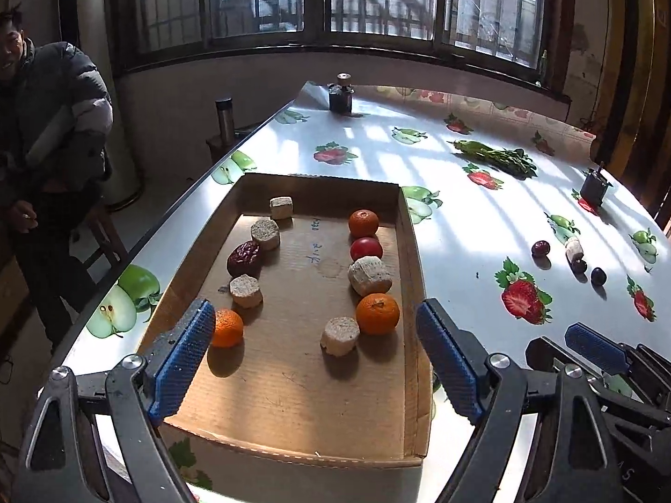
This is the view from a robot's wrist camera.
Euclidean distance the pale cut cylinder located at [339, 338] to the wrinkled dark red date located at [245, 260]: 0.11 m.
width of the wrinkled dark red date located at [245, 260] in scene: 0.03 m.
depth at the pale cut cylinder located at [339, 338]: 0.20 m.
